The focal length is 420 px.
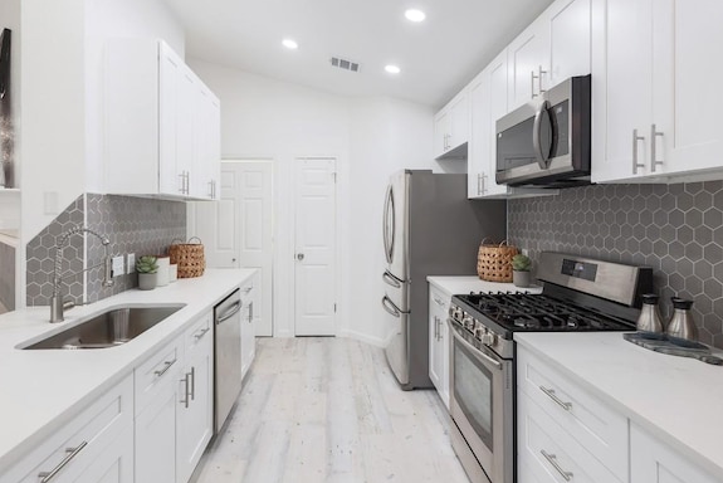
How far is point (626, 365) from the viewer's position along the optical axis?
4.39ft

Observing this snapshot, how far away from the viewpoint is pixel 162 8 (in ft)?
10.5

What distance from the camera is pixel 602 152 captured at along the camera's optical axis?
66.1 inches

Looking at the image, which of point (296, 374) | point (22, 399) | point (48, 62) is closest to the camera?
point (22, 399)

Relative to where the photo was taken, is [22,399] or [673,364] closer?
[22,399]

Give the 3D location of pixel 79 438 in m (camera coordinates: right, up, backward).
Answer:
(-0.75, -0.52, -1.09)

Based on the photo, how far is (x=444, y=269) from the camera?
335 cm

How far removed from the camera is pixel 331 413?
2957 mm

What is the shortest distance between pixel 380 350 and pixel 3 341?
11.2ft

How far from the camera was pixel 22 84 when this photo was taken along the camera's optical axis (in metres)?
2.09

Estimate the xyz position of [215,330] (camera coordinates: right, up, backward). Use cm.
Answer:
(-85, -52, -242)

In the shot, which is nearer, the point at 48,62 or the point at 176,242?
the point at 48,62

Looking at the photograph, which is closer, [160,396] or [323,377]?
[160,396]

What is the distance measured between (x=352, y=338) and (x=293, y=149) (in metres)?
2.31

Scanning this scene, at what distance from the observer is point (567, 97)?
70.6 inches

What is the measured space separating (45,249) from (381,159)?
126 inches

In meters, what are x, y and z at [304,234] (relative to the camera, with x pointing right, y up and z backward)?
(-0.67, 0.08, -4.88)

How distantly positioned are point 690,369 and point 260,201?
426 centimetres

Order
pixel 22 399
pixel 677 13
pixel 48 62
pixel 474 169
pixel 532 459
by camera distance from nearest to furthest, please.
pixel 22 399, pixel 677 13, pixel 532 459, pixel 48 62, pixel 474 169

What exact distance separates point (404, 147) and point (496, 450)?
10.9 ft

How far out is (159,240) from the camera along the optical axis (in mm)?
3207

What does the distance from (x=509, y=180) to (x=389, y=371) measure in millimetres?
2177

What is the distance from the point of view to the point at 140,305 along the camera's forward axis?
7.33 feet
